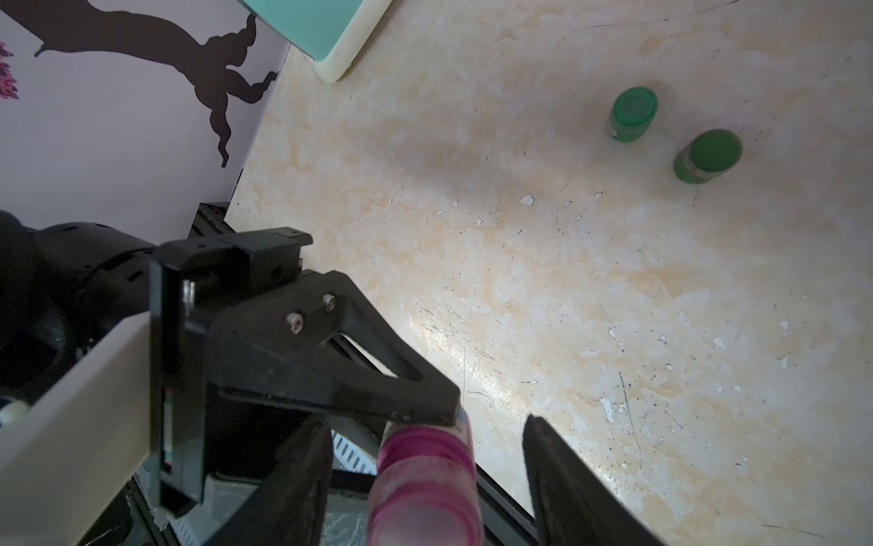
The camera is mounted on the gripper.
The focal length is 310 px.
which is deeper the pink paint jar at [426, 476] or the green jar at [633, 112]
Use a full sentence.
Of the pink paint jar at [426, 476] and the green jar at [633, 112], the one sitting further away is the green jar.
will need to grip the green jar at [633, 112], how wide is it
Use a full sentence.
The real-world width of the green jar at [633, 112] is close to 3.3 cm.
